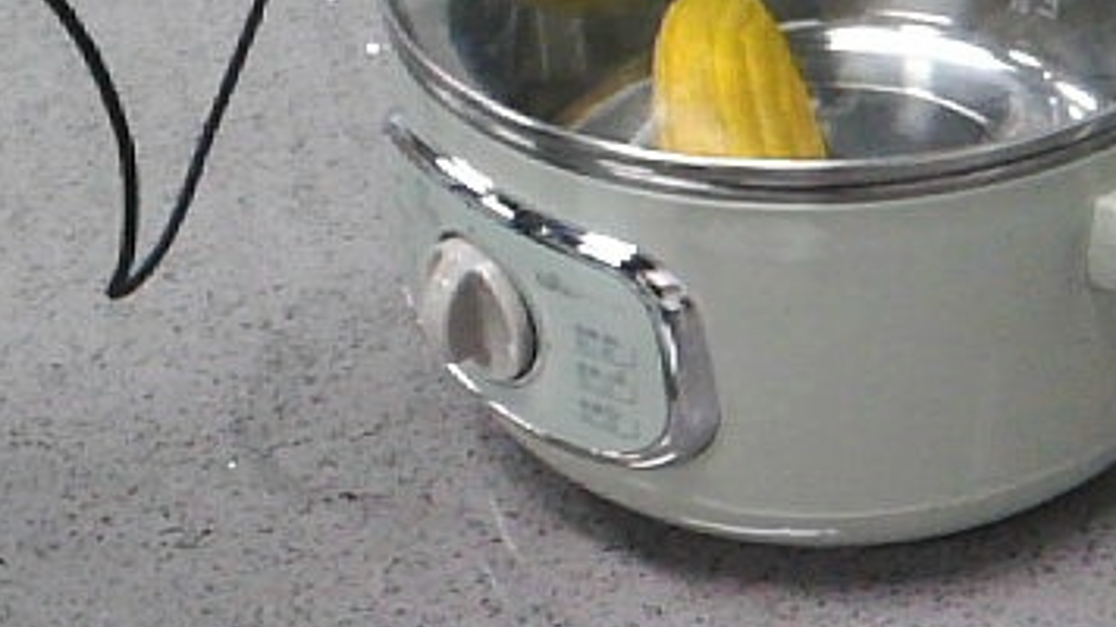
If you kept only the pixel columns with index below width / 2, would the corn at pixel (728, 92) still be visible?
(A) no
(B) yes

A

If the photo were cut vertically halfway between the corn and the round knob, would the round knob be on the left or right piece?
(A) right
(B) left

B

